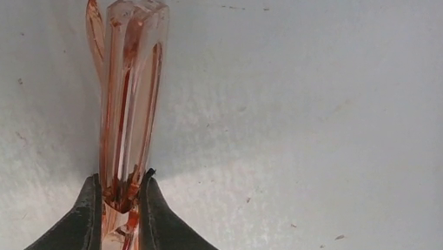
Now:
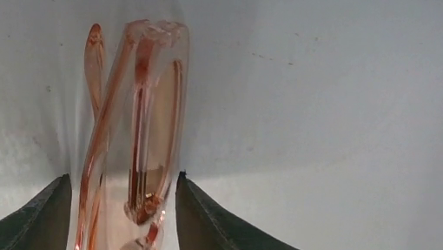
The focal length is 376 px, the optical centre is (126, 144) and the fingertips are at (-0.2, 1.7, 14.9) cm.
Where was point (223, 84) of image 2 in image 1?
[199, 44]
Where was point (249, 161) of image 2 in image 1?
[244, 123]
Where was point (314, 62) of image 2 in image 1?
[293, 3]
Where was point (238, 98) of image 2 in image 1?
[218, 57]
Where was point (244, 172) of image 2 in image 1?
[240, 135]
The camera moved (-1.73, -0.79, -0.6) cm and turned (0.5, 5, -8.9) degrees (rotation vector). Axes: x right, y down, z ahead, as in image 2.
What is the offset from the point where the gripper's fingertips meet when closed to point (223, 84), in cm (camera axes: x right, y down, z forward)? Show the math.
Match in image 1: (199, 44)
Lens distortion: small
Without the rotation = (199, 44) rotated by (-0.5, -5, 8.9) degrees = (179, 59)
Shift in x = 179 - 223 = -44 px
Pixels from centre = 179 - 126 = 53 px
Depth = (focal length * move right - pixels from centre * move ahead) / shift = (376 * (-1.73) - 53 * (-0.6)) / (-44) = (-650.48 - (-31.8)) / (-44) = -618.68 / (-44) = 14.1 cm
Right of the camera = (x - centre x) * depth / focal length = (223 - 126) * 14.1 / 376 = 3.6 cm
Down from the camera = (y - centre y) * depth / focal length = (84 - 144) * 14.1 / 376 = -2.2 cm
From the fingertips = (right, down, depth) - fingertips = (3.6, -2.2, 14.1) - (-0.2, 1.7, 14.9) = (3.8, -3.9, -0.8) cm
Would the fingertips close on that exact spot? no
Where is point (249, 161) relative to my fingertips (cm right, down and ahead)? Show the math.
Match in image 1: (244, 123)
Lens distortion: small
Without the rotation = (244, 123) rotated by (-0.5, -5, 8.9) degrees = (210, 142)
Shift in x = 210 - 249 = -39 px
Pixels from centre = 210 - 126 = 84 px
Depth = (focal length * move right - pixels from centre * move ahead) / shift = (376 * (-1.73) - 84 * (-0.6)) / (-39) = (-650.48 - (-50.4)) / (-39) = -600.08 / (-39) = 15.4 cm
Right of the camera = (x - centre x) * depth / focal length = (249 - 126) * 15.4 / 376 = 5.0 cm
Down from the camera = (y - centre y) * depth / focal length = (161 - 144) * 15.4 / 376 = 0.7 cm
From the fingertips = (right, down, depth) - fingertips = (5.0, 0.7, 15.4) - (-0.2, 1.7, 14.9) = (5.2, -1.0, 0.5) cm
Would the fingertips close on that exact spot? no
